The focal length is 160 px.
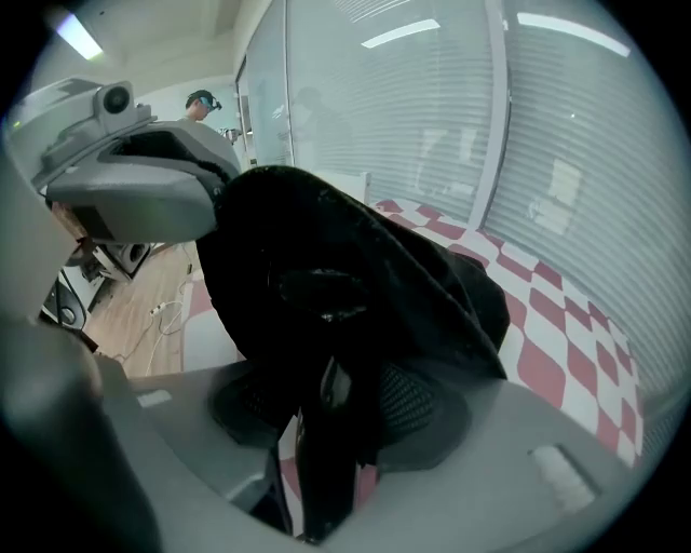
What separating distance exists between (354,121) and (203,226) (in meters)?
0.721

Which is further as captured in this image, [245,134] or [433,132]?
[245,134]

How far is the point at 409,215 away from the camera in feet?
1.335

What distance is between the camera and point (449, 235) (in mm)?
322

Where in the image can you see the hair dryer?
[321,476]

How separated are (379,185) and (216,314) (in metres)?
0.620

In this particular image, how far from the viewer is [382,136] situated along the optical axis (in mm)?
450

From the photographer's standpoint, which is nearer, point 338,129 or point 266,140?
point 338,129

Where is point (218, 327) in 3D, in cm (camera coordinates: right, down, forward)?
(-13.8, 6.4, 15.3)

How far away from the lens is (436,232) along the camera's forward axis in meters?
0.332

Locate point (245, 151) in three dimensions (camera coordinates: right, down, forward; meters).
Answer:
(-1.524, -1.902, 2.035)

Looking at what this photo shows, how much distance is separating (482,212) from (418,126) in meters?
0.298

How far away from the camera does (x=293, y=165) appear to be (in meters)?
0.983

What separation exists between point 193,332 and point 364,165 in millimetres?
694

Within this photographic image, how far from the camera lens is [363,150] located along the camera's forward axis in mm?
539

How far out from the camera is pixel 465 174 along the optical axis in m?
0.325

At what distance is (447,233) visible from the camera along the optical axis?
1.076ft

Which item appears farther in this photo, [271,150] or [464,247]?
[271,150]
